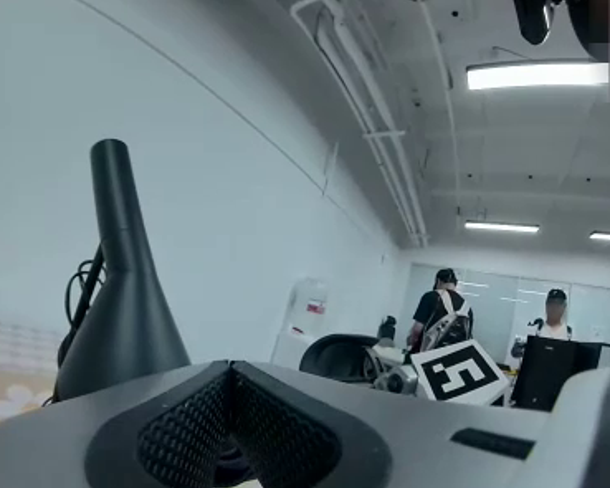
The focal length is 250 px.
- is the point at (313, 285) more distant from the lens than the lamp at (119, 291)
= Yes.
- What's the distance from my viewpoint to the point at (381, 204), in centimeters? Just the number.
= 419.1
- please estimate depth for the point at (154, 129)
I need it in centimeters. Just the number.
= 96.1
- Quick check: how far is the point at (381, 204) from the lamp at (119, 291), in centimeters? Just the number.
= 431.6
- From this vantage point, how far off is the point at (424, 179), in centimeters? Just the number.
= 424.7
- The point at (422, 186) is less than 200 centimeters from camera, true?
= No.
